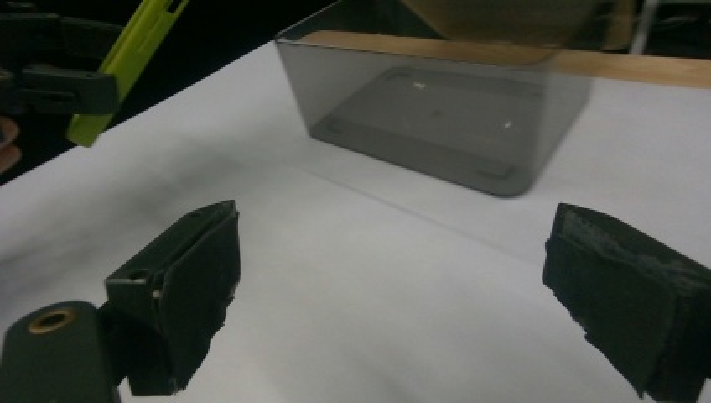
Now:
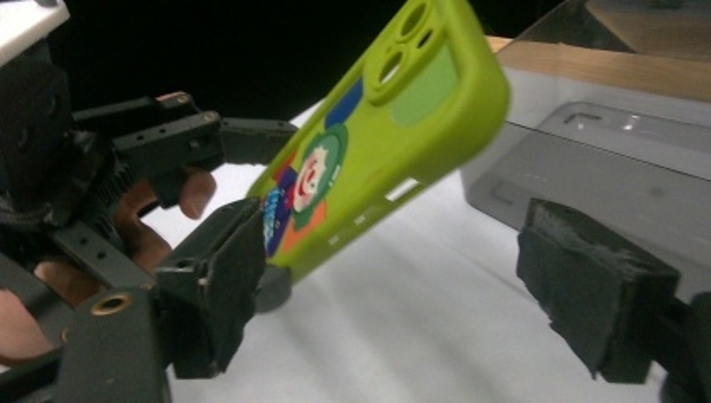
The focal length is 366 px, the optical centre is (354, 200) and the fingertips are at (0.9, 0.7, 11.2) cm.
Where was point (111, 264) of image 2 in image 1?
out of view
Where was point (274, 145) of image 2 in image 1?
[108, 38]
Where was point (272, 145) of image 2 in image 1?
[106, 38]
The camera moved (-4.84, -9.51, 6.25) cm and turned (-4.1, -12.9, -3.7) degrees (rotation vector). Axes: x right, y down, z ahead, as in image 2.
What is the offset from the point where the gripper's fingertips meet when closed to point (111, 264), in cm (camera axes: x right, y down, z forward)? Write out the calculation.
Match in image 1: out of view, so can't triangulate
Depth by eye ≈ 12.7 cm
Right of the camera = (x − centre x) × depth / focal length = (111 − 354) × 12.7 / 366 = -8.4 cm
Down from the camera = (y − centre y) × depth / focal length = (264 − 200) × 12.7 / 366 = 2.2 cm
Offset = (right, down, depth) − fingertips = (-8.4, 2.2, 12.7) − (0.9, 0.7, 11.2) = (-9.3, 1.5, 1.5) cm
Between the fingers? no
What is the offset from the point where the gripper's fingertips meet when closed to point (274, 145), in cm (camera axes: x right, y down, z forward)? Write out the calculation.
Match in image 1: (108, 38)
Lens distortion: small
Without the rotation = (108, 38) rotated by (4.1, 12.9, 3.7) degrees = (218, 14)
Shift in y = 14 − 145 = -131 px
Pixels from centre = 14 − 200 = -186 px
Depth = (focal length × move down − pixels from centre × move ahead) / shift = (366 × (-9.51) − (-186) × 6.25) / (-131) = (-3480.66 − (-1162.5)) / (-131) = -2318.16 / (-131) = 17.7 cm
Right of the camera = (x − centre x) × depth / focal length = (274 − 354) × 17.7 / 366 = -3.9 cm
Down from the camera = (y − centre y) × depth / focal length = (145 − 200) × 17.7 / 366 = -2.7 cm
Offset = (right, down, depth) − fingertips = (-3.9, -2.7, 17.7) − (0.9, 0.7, 11.2) = (-4.8, -3.4, 6.5) cm
Between the fingers? no
